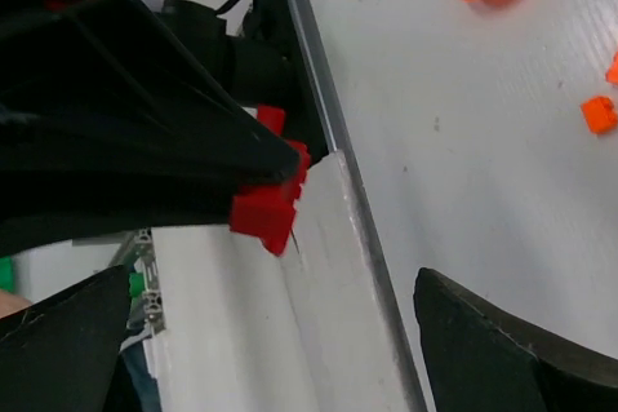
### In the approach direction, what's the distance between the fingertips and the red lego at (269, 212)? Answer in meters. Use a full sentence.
The approach depth from the fingertips to the red lego at (269, 212) is about 0.018m.

